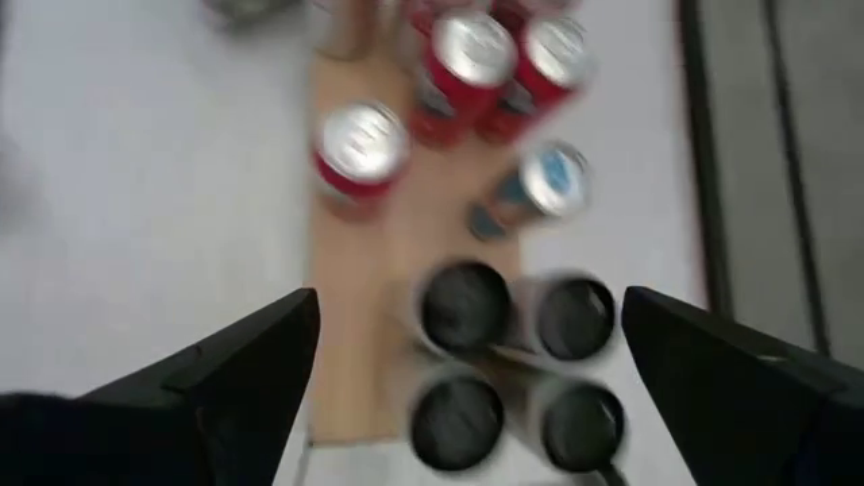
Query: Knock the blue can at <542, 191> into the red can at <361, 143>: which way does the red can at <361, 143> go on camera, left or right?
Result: Left.
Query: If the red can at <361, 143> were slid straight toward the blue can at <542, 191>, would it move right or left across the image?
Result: Right.
